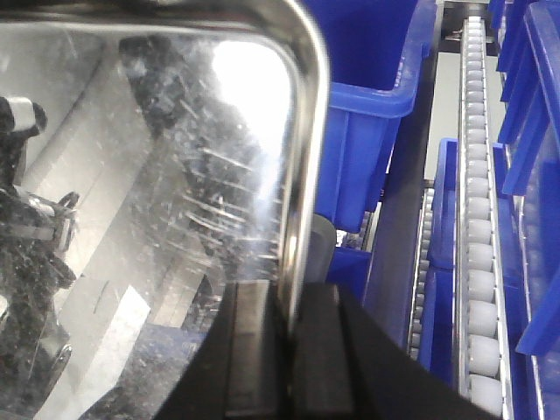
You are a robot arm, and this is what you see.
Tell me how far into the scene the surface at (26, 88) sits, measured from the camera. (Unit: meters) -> It's about 0.168 meters away.
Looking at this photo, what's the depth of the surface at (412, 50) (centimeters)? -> Its depth is about 38.1 centimeters.
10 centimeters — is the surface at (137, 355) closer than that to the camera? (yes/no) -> No.
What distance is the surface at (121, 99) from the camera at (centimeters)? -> I'd say 16.2 centimeters.
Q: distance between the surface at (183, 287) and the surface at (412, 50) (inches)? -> The distance is about 12.3 inches.
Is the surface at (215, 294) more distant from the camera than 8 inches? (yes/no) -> No.
